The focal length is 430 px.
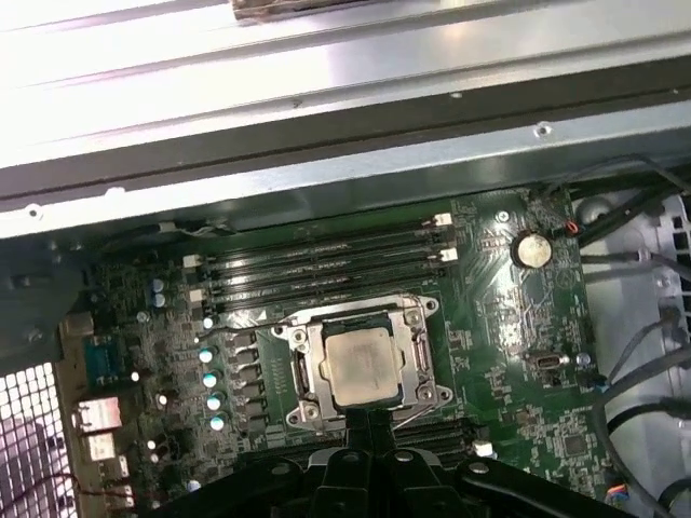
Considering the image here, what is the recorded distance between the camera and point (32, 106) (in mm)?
287

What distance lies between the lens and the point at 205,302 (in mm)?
247

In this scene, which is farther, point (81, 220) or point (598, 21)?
point (598, 21)

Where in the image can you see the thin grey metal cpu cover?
(312,368)

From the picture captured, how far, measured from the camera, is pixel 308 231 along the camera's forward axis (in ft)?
0.85

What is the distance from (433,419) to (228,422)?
0.13 m

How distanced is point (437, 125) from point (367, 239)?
0.491 feet

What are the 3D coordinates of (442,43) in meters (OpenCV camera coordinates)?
(0.067, -0.148, 0.286)

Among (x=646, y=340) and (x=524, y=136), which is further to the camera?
(x=646, y=340)

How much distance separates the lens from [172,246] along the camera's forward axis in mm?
263

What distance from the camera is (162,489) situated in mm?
258

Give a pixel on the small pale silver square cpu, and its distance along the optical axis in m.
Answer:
(362, 368), 0.253 m

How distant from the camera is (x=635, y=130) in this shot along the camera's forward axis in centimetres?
11.3

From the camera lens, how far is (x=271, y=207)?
0.751 feet

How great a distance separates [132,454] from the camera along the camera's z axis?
0.834 ft

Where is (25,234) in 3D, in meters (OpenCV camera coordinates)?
(-0.087, -0.008, 0.116)

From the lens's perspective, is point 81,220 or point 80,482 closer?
point 81,220

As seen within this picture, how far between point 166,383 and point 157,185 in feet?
0.61

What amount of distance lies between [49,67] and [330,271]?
0.24m
